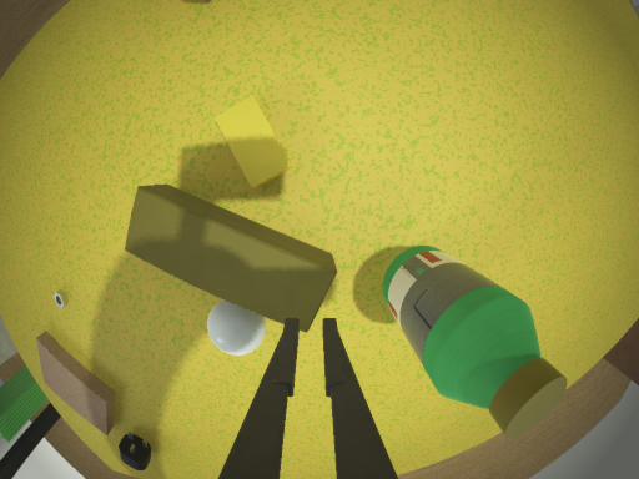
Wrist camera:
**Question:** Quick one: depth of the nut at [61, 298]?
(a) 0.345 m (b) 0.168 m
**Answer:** (b)

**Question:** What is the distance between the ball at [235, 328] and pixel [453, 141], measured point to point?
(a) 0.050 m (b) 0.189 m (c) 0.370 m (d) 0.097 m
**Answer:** (b)

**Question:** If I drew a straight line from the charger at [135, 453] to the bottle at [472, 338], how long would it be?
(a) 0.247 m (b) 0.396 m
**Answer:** (b)

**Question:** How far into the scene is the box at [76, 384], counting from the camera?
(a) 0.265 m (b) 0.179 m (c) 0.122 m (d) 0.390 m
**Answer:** (b)

